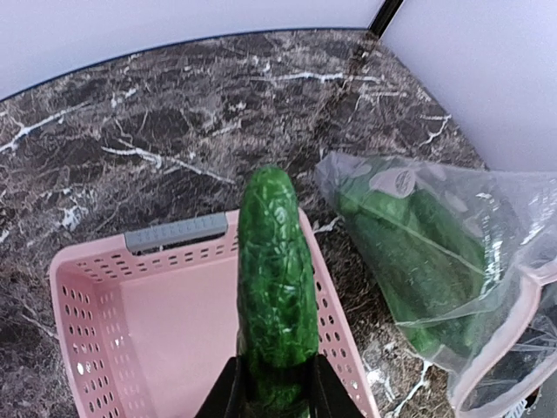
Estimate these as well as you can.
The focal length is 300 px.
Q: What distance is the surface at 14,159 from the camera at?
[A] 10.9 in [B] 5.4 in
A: A
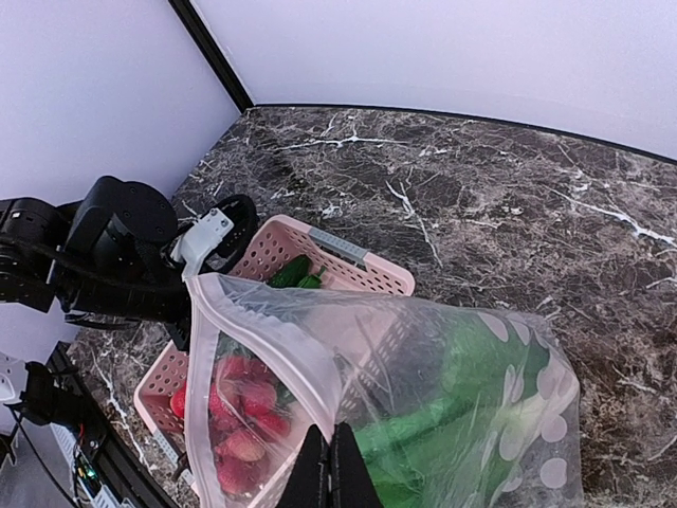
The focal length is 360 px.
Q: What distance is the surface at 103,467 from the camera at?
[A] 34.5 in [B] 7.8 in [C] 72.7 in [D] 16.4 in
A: D
